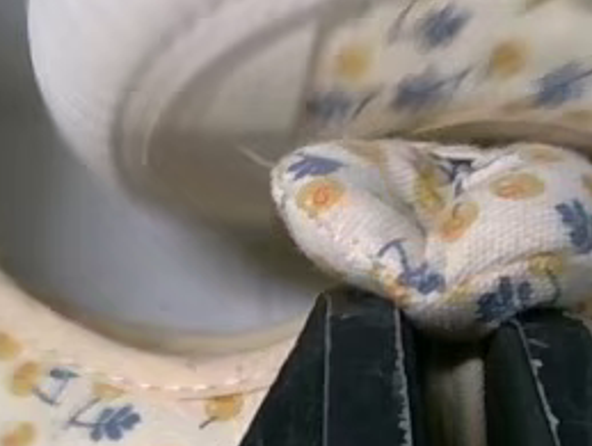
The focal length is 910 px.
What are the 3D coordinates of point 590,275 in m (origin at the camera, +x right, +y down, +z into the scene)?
(0.033, 0.006, 0.098)

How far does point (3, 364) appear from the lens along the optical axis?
107 millimetres

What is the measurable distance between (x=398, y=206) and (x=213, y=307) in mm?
85

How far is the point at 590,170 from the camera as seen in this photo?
0.344 feet

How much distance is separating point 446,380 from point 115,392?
3.6cm

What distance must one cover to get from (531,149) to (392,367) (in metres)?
0.037

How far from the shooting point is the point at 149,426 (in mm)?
96

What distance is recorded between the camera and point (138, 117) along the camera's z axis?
4.41 inches

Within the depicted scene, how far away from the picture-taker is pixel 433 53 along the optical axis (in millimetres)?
105

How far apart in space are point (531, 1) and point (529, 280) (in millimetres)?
35

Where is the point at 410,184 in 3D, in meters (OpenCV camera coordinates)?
(0.013, -0.004, 0.102)

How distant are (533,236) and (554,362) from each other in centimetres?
1.7

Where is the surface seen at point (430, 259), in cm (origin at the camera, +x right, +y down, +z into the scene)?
(1.4, 0.4, 9.4)

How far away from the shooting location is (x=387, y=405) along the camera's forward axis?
0.073 m

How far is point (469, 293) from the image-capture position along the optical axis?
0.299 ft

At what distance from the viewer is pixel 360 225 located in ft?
0.323

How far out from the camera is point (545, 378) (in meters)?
0.078
